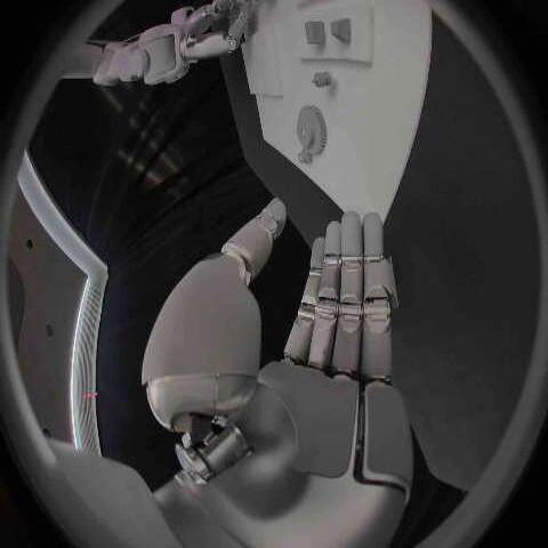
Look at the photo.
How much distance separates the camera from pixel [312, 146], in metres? Measured from the camera, pixel [312, 146] is 0.210 m away.
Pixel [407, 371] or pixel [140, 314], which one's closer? Of the two, pixel [140, 314] and pixel [407, 371], the one nearest the camera is pixel [407, 371].
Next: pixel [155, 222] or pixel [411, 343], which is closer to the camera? Comparing pixel [155, 222] with pixel [411, 343], the nearer to the camera is pixel [411, 343].
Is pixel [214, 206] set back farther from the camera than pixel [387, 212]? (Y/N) Y.
